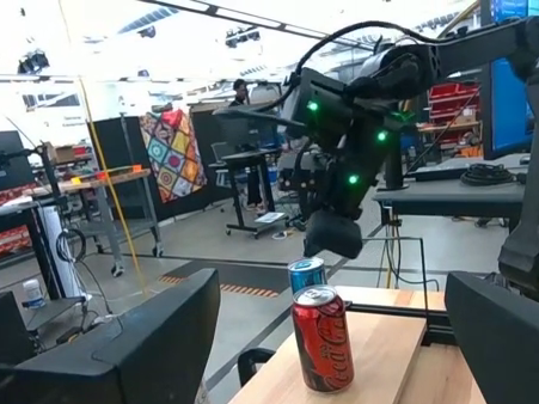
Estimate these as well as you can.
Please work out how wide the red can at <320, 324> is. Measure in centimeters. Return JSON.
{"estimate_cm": 6.2}
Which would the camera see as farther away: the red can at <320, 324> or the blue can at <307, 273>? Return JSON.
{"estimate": "blue can"}
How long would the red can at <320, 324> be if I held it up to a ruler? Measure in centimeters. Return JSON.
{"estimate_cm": 13.1}
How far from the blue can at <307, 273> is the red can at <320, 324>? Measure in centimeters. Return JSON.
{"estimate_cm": 9.8}
